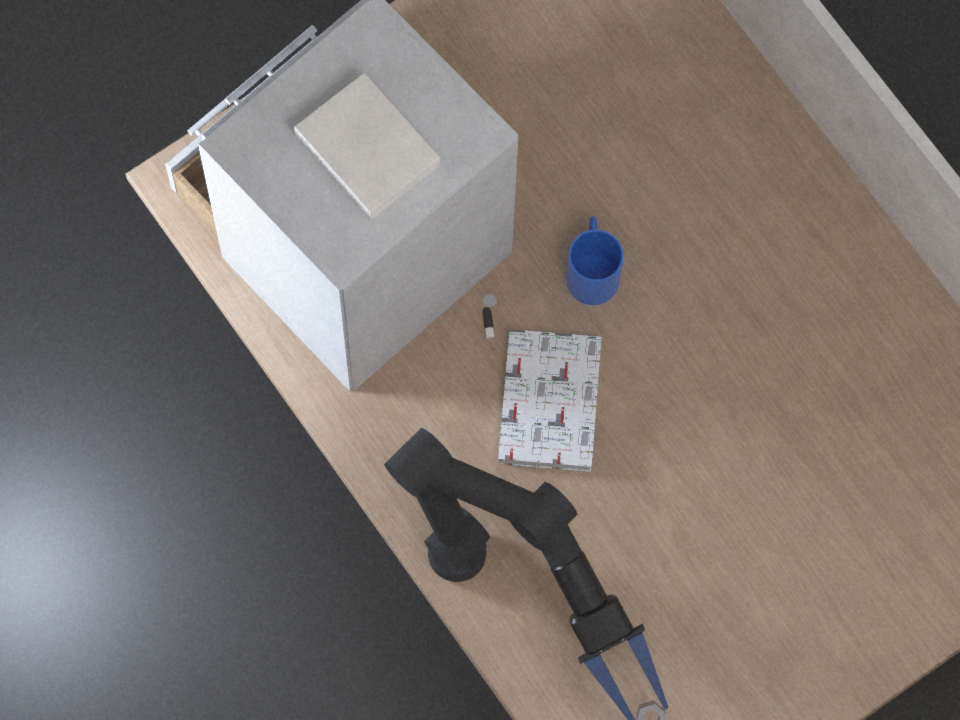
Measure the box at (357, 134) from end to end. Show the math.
Actual size: about 16.8 cm
Edge pixels: (328, 101), (406, 190)
Apparent size = sqrt((406 - 328)^2 + (190 - 101)^2) = 118 px
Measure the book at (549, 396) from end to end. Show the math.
Actual size: about 20.9 cm
Edge pixels: (544, 467), (555, 333)
Apparent size = sqrt((555 - 544)^2 + (467 - 333)^2) = 134 px
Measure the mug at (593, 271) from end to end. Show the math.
Actual size: about 11.7 cm
Edge pixels: (588, 304), (600, 230)
Apparent size = sqrt((600 - 588)^2 + (304 - 230)^2) = 75 px
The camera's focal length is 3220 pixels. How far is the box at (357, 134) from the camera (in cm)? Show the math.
Distance = focal length * actual size / apparent size = 3220 * 16.8 / 118 = 458.4 cm
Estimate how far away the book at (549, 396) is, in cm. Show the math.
Distance = focal length * actual size / apparent size = 3220 * 20.9 / 134 = 502.2 cm
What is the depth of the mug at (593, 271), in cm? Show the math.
Distance = focal length * actual size / apparent size = 3220 * 11.7 / 75 = 502.3 cm
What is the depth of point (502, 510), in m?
4.47
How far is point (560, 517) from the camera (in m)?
4.48
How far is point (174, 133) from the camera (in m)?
5.59
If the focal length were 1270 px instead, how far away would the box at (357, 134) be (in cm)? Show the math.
Distance = focal length * actual size / apparent size = 1270 * 16.8 / 118 = 180.8 cm
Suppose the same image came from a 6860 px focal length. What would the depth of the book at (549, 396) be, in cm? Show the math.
Distance = focal length * actual size / apparent size = 6860 * 20.9 / 134 = 1070.0 cm
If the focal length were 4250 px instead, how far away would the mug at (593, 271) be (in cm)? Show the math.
Distance = focal length * actual size / apparent size = 4250 * 11.7 / 75 = 663.0 cm
